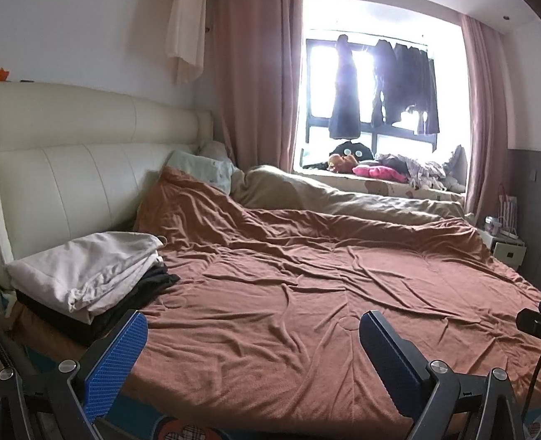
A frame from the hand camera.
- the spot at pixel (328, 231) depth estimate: 43.9 in
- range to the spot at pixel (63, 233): 26.7 in
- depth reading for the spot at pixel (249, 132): 70.5 in
